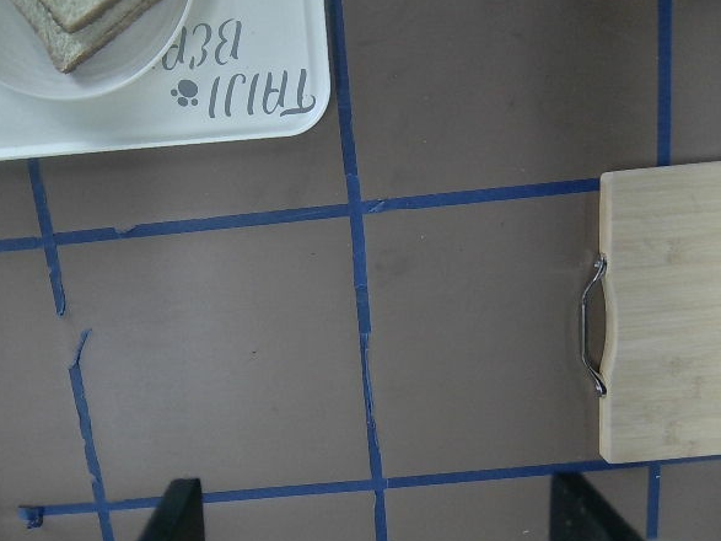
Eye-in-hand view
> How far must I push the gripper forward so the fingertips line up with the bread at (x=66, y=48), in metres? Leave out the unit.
0.259
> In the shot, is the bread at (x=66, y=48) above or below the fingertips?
above
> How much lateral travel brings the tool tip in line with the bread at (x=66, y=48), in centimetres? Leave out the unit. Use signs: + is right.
-19.9
